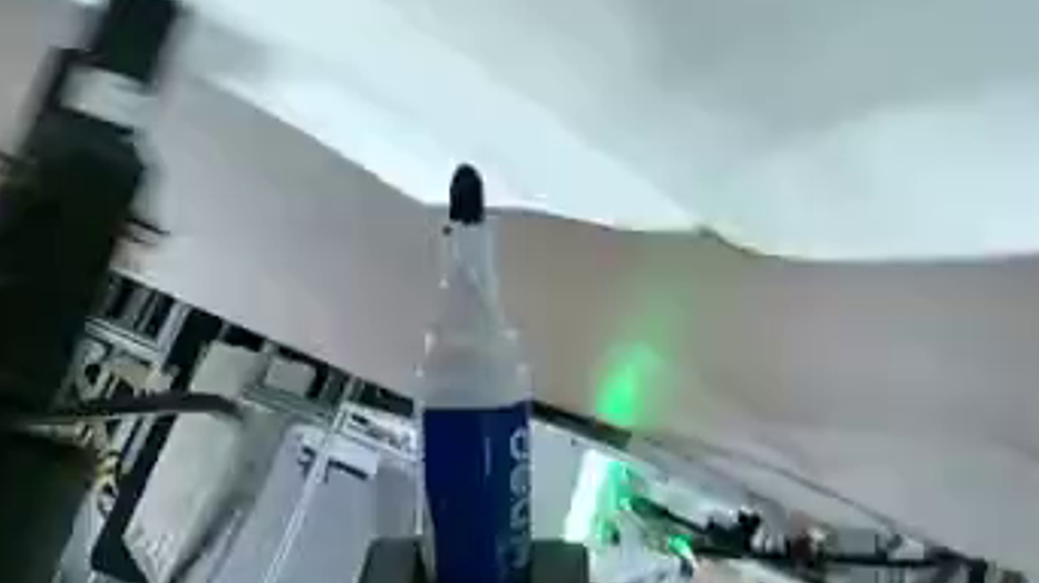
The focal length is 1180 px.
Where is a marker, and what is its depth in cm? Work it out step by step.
Position in the image: (475, 396)
Edge pixels: (417, 402), (530, 402)
Span in the image = 530 - 417 = 113 px
Physical span ≈ 1.4 cm
Depth = focal length * physical span / span in the image = 1180 * 1.4 / 113 = 14.6 cm
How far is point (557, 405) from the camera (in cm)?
93.1
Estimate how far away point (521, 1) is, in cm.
20.9
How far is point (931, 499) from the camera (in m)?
0.615
